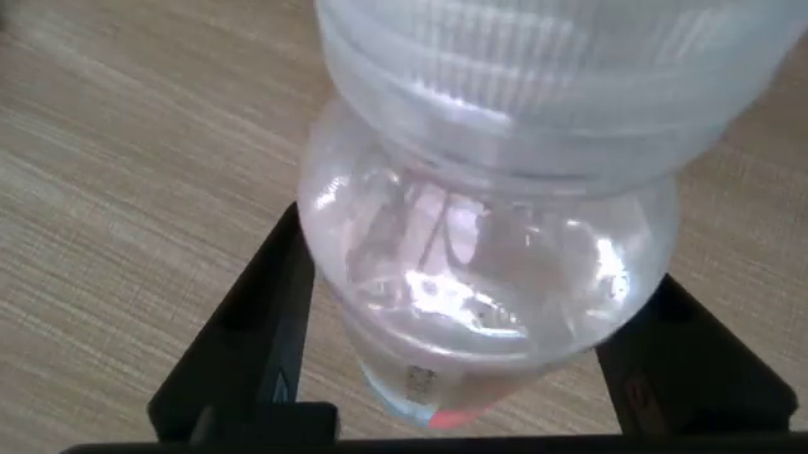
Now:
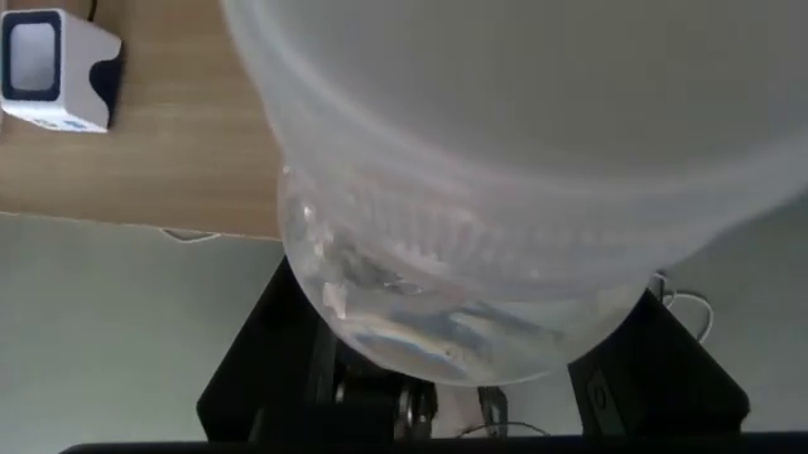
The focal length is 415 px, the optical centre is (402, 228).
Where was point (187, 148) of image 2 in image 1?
[51, 262]
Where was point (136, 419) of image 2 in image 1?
out of view
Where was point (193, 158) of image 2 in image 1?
[54, 289]
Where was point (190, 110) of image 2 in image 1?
[90, 192]
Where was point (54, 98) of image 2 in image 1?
out of view
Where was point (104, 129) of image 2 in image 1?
out of view
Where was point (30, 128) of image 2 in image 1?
out of view
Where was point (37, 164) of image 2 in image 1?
out of view
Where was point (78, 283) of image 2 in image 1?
out of view
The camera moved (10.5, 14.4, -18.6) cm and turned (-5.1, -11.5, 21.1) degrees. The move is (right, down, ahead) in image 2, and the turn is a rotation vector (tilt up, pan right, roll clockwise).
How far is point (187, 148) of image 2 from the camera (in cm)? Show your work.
Match in image 1: (51, 262)
Lens distortion: small
Corrected for the turn = (51, 262) rotated by (5.1, 11.5, -21.1) degrees = (200, 317)
Parallax in y = 317 − 148 = 169 px
Pixels from centre = 317 − 228 = 89 px
Depth = (focal length × move down − pixels from centre × move ahead) / parallax = (415 × 14.4 − 89 × (-18.6)) / 169 = (5976 − (-1655.4)) / 169 = 7631.4 / 169 = 45.2 cm
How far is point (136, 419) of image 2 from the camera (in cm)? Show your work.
Match in image 1: out of view, so can't triangulate
Depth by eye ≈ 128.3 cm
